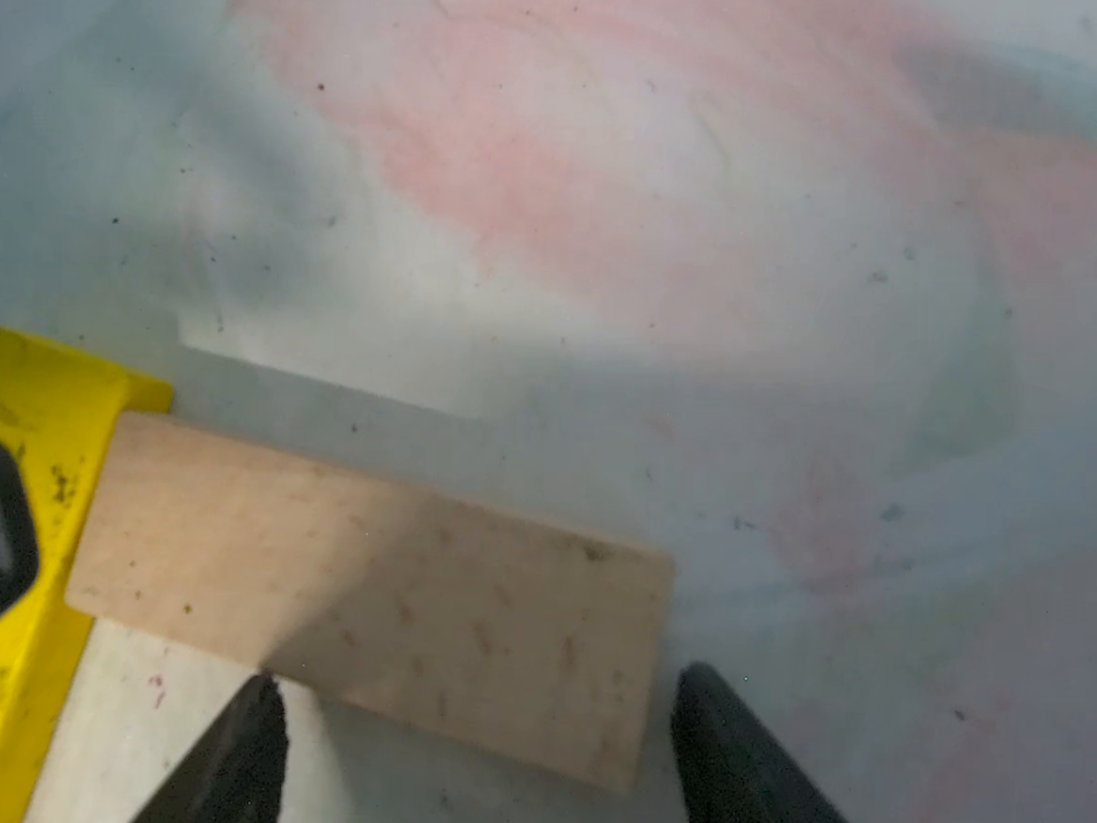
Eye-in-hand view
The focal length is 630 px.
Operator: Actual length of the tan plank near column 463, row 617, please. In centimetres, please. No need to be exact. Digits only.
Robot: 9
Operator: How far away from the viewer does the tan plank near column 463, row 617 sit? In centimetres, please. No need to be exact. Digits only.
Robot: 9
